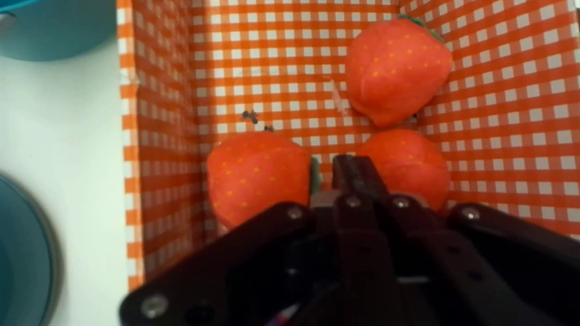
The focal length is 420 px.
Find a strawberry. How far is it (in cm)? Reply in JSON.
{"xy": [260, 162], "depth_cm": 19.0}
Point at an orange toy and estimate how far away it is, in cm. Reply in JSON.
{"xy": [400, 60], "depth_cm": 20.5}
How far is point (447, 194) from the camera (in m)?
0.226
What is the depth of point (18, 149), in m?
0.227
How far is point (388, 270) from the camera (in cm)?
9.1
